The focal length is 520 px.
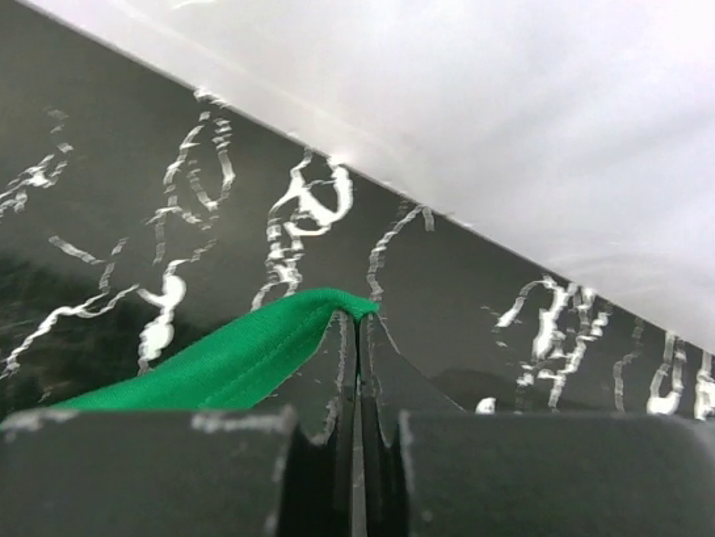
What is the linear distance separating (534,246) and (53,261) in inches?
7.63

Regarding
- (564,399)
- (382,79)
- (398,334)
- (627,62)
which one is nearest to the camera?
(627,62)

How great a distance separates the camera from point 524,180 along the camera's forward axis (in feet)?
0.628

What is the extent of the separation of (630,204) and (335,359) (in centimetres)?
13.8

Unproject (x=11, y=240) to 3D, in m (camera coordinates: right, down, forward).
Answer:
(-0.108, -0.009, 0.159)

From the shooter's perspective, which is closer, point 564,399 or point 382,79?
point 382,79

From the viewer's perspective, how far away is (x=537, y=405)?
0.237 metres

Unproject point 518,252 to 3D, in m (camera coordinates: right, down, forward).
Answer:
(0.078, -0.008, 0.246)

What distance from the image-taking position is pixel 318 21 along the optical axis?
5.75 inches

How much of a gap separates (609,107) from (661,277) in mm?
120

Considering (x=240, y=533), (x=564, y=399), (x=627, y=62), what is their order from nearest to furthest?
1. (x=240, y=533)
2. (x=627, y=62)
3. (x=564, y=399)

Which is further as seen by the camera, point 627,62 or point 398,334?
point 398,334

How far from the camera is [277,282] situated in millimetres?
194

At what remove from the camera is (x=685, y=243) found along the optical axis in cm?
20.0

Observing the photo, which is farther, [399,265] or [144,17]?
[399,265]

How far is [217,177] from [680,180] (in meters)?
0.161

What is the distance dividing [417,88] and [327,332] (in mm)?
84

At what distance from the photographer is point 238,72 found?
179 millimetres

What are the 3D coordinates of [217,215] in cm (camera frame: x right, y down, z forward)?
(-5.1, -1.9, 18.8)

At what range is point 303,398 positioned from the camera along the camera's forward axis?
3.39 inches

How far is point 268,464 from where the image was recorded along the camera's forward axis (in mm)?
33

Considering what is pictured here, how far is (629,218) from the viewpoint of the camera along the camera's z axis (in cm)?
19.5

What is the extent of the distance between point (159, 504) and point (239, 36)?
0.521 feet
